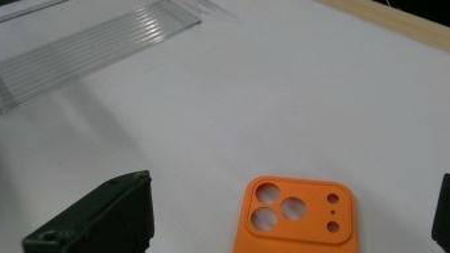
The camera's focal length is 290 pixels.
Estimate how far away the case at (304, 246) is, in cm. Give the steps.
Physical span: about 7.4 cm
Endpoints: (234, 246), (358, 246)
Apparent span = 358 - 234 = 124 px
Distance = focal length * physical span / apparent span = 290 * 7.4 / 124 = 17.3 cm
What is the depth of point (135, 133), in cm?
25.2
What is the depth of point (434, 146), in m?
0.225
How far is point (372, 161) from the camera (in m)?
0.220
